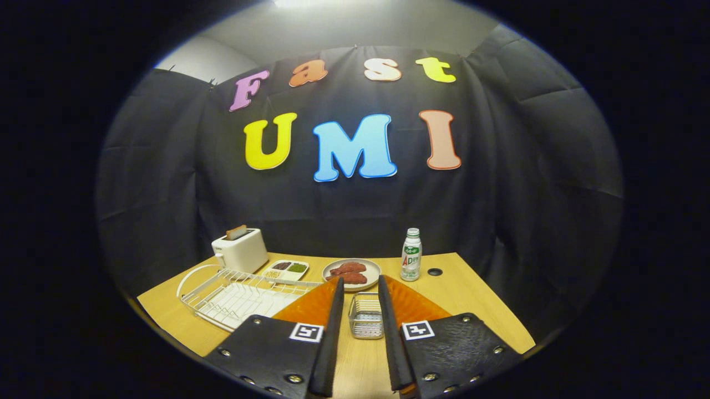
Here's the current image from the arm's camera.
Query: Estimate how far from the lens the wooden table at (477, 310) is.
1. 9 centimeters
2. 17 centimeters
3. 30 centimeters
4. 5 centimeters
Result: 3. 30 centimeters
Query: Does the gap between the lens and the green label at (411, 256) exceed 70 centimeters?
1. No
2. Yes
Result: 1. No
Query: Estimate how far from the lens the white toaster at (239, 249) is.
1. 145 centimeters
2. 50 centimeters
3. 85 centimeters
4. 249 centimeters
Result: 2. 50 centimeters
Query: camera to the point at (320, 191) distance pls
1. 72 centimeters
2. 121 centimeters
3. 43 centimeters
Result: 1. 72 centimeters
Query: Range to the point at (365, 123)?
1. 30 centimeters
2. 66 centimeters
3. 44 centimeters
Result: 2. 66 centimeters
